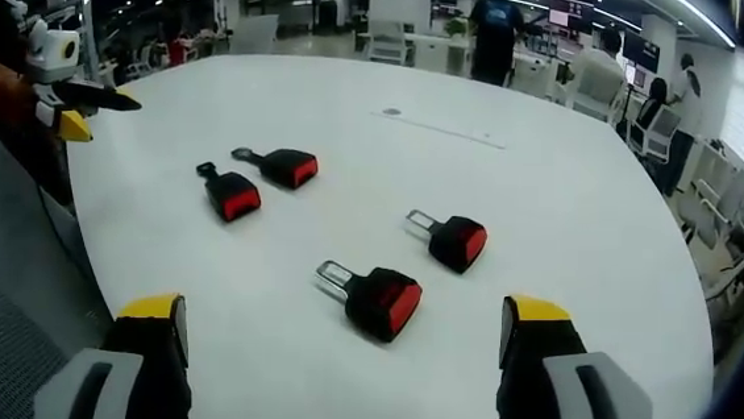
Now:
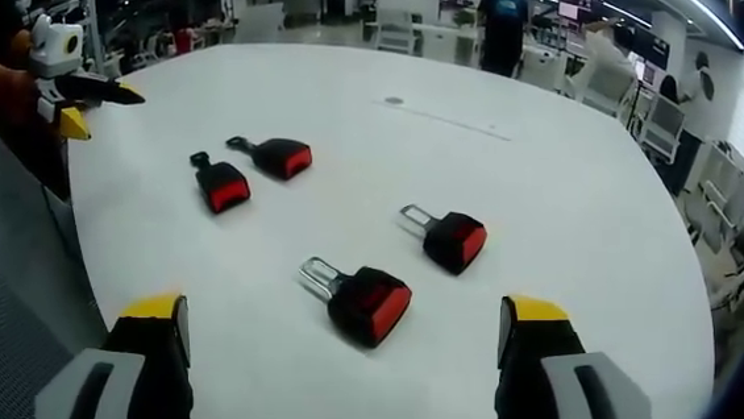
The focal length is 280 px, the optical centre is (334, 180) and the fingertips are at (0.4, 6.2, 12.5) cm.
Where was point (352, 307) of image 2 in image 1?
[371, 304]
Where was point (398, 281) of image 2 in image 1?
[409, 279]
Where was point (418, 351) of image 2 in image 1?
[429, 344]
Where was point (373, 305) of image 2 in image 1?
[389, 301]
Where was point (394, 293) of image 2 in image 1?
[407, 290]
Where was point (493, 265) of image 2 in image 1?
[494, 265]
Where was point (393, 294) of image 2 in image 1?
[405, 291]
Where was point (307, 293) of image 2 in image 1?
[323, 294]
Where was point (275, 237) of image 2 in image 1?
[288, 243]
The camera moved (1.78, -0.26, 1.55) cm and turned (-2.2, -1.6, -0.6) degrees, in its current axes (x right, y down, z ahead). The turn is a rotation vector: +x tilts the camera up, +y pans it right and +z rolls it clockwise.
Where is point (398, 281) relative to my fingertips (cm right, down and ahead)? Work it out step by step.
In image 1: (409, 279)
Lens distortion: too large to triangulate
Estimated depth: about 19.7 cm
Right of the camera: about 4.8 cm
Down from the camera: about 7.6 cm
Offset = (right, down, depth) - fingertips = (4.8, 7.6, 19.7) - (0.4, 6.2, 12.5) = (4.4, 1.4, 7.2) cm
Is that point where the fingertips would close? no
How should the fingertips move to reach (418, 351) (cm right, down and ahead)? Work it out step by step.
In image 1: (429, 344)
Lens distortion: significant, but it mostly cancels in the depth
Without the rotation = (429, 344) rotated by (2.2, 1.6, 0.6) degrees = (434, 332)
Shift in y = 332 - 351 = -19 px
Pixels from centre = 332 - 180 = 152 px
Depth = (focal length * move down - pixels from centre * move ahead) / shift = (280 * (-0.26) - 152 * 1.55) / (-19) = (-72.8 - 235.6) / (-19) = -308.4 / (-19) = 16.2 cm
Right of the camera: about 5.8 cm
Down from the camera: about 11.8 cm
Offset = (right, down, depth) - fingertips = (5.8, 11.8, 16.2) - (0.4, 6.2, 12.5) = (5.4, 5.6, 3.7) cm
Is that point where the fingertips would close? no
